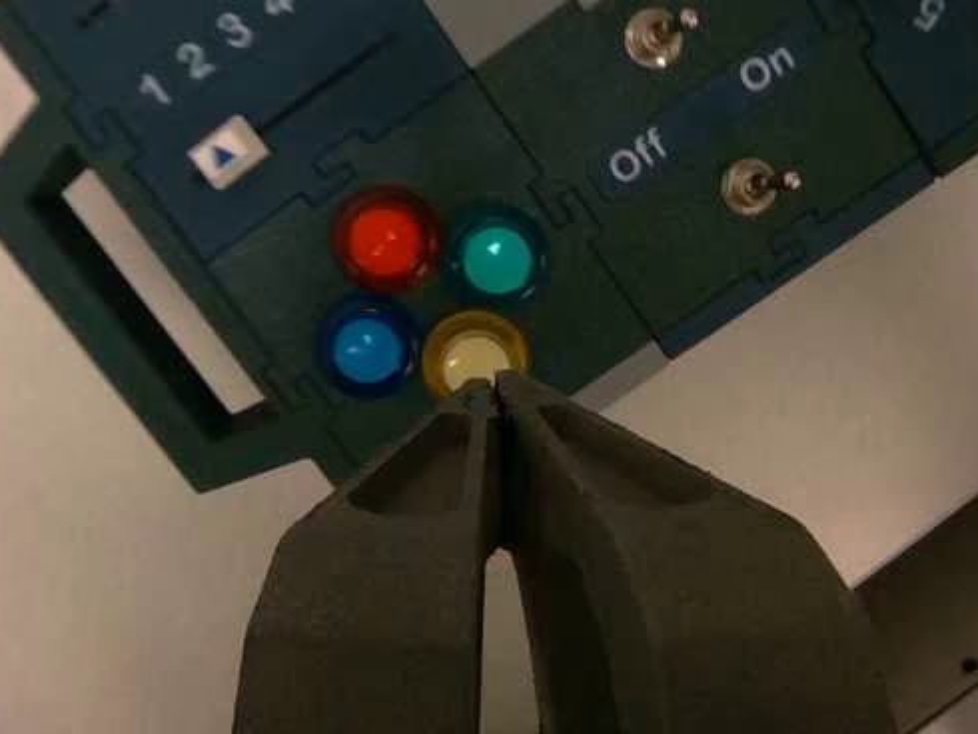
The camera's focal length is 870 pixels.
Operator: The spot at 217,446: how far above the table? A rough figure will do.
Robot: 3 inches
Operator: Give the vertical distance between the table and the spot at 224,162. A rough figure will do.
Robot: 4 inches
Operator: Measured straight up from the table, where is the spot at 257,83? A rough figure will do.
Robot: 3 inches
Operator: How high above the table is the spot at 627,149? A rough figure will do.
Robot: 3 inches
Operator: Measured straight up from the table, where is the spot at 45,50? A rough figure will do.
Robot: 3 inches
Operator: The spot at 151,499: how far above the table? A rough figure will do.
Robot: 0 inches
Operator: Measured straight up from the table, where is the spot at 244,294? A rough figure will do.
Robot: 3 inches
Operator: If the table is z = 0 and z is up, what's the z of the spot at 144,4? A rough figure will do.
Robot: 3 inches
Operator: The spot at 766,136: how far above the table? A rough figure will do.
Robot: 3 inches
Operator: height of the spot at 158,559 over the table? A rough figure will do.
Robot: 0 inches
